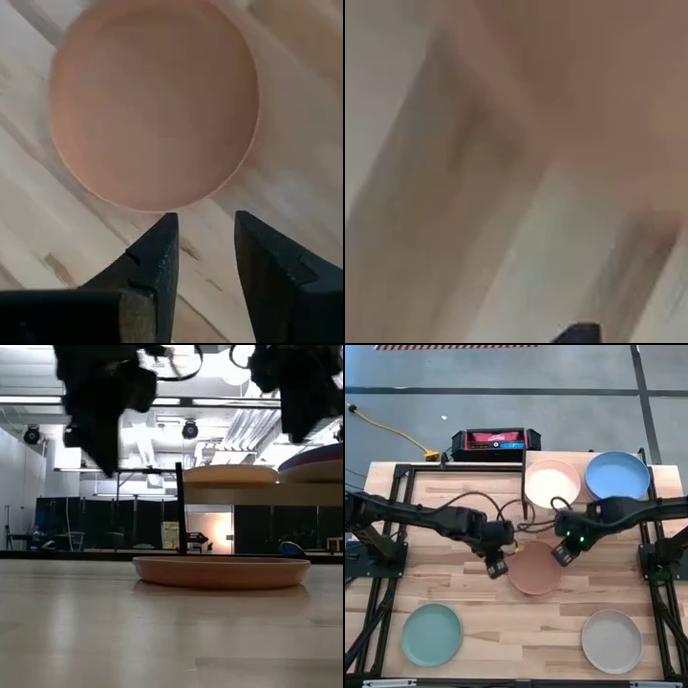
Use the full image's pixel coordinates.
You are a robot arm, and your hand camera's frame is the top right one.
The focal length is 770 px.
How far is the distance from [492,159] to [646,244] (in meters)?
0.051

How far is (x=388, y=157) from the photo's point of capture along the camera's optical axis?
0.723ft

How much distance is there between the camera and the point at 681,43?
22.5 cm

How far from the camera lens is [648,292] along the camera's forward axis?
223mm

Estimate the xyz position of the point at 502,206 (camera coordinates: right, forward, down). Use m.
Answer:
(-0.003, 0.222, 0.010)

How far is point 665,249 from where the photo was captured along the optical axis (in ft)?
0.734

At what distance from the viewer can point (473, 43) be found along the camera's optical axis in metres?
0.222

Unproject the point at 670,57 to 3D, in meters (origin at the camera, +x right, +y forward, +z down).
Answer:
(0.046, 0.224, -0.033)

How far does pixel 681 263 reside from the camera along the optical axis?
224 millimetres

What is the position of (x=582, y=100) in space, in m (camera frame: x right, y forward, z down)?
(0.020, 0.223, -0.020)

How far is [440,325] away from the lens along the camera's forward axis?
22.0 cm

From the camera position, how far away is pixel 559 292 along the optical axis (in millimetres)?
222

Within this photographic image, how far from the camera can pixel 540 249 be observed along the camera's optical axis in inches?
8.74
